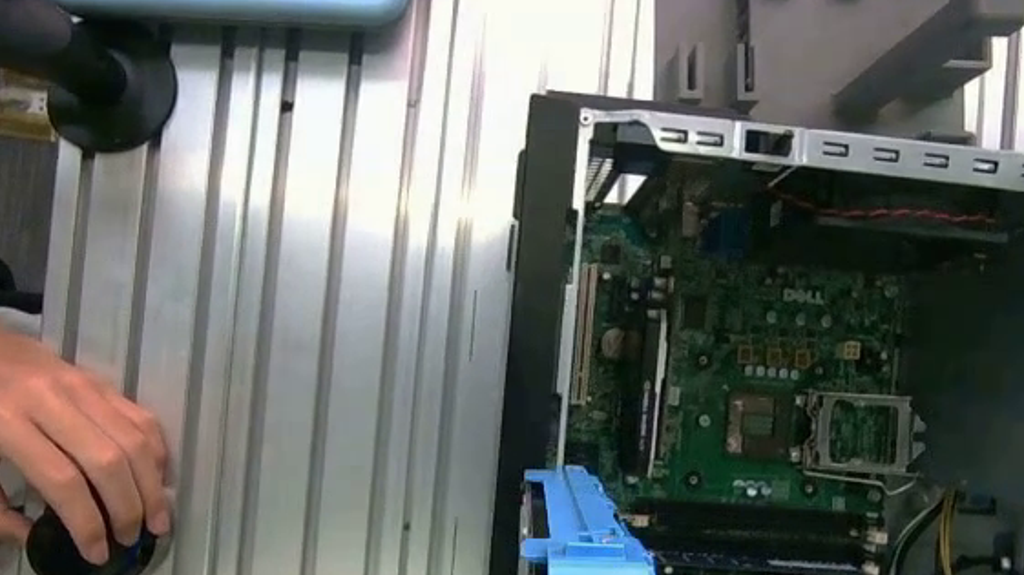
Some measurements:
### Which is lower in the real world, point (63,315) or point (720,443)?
point (63,315)

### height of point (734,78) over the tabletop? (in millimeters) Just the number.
26

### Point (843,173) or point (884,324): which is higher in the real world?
point (843,173)

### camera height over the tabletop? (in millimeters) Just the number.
466

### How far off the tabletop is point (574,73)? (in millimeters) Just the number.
0

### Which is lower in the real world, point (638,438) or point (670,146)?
point (638,438)

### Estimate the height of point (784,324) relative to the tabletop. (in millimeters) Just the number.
21

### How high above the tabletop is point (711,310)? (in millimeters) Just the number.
20

